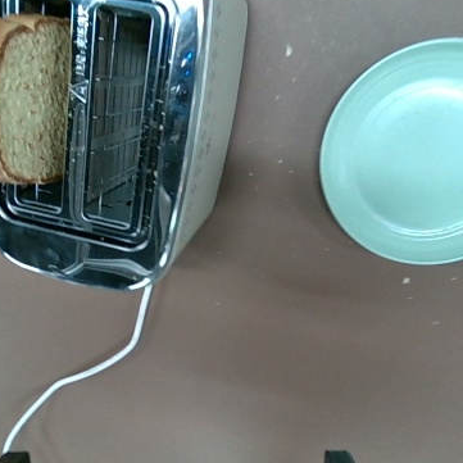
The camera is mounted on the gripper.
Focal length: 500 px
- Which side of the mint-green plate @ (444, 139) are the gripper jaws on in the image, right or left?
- Left.
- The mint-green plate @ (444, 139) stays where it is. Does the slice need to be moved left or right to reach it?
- Right.
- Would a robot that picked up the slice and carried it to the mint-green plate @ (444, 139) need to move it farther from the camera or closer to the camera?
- Farther.
